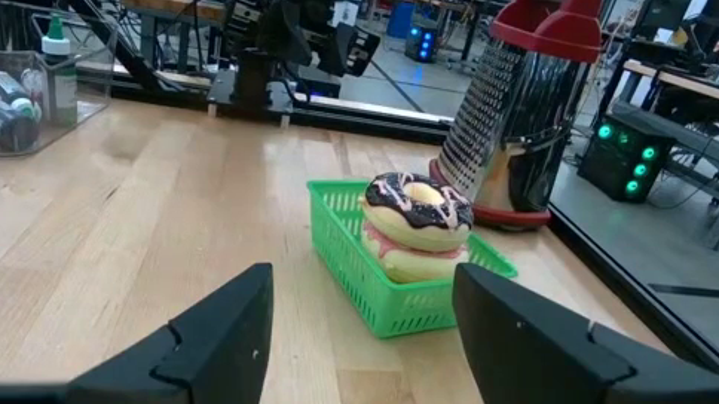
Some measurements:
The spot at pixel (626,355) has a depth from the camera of 66 mm.
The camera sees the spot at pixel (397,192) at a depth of 345 mm.
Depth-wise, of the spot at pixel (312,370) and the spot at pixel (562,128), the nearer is the spot at pixel (312,370).
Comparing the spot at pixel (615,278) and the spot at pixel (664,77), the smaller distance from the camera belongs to the spot at pixel (615,278).
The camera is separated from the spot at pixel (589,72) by 494 mm.
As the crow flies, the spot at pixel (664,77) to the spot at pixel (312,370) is 3842 mm.
